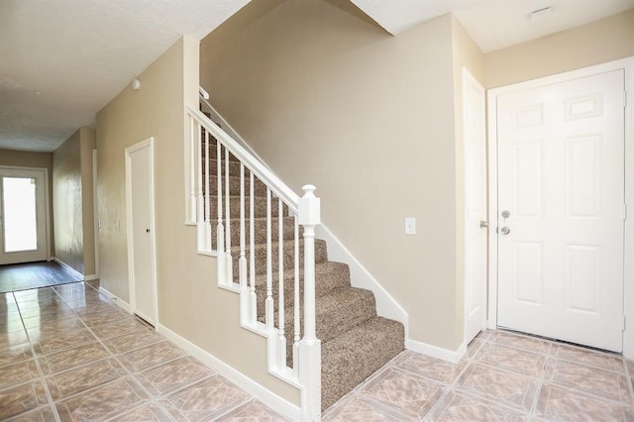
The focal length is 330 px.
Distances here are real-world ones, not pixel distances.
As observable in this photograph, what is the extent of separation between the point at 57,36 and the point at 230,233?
204cm

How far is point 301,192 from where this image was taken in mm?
3385

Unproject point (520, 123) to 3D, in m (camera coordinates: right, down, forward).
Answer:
(1.70, -0.73, 2.75)

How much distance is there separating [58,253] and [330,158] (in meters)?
6.96

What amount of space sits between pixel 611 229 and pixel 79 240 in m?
6.86

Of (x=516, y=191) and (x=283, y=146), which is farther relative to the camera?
(x=283, y=146)

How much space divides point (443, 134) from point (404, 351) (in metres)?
1.63

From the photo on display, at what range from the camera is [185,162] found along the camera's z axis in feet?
8.52

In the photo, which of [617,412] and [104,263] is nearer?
[617,412]

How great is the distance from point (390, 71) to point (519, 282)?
2.06 m

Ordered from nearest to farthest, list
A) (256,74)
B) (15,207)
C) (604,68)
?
(604,68) → (256,74) → (15,207)

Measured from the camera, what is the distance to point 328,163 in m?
3.02

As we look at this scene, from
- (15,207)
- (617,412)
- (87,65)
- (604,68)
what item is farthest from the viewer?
(15,207)

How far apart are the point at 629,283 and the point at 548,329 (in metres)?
0.65

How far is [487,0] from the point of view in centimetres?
216

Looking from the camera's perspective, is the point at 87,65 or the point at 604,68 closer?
the point at 604,68

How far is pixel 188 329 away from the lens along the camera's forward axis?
2.60 metres

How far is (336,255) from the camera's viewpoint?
293 centimetres

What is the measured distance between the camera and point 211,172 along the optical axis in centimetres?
327

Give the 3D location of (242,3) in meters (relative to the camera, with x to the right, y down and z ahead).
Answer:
(-0.50, -1.40, 2.21)

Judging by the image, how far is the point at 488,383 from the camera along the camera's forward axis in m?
2.05

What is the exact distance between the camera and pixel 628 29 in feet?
7.52

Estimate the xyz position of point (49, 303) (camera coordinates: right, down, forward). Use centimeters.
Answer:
(-324, 112, 396)
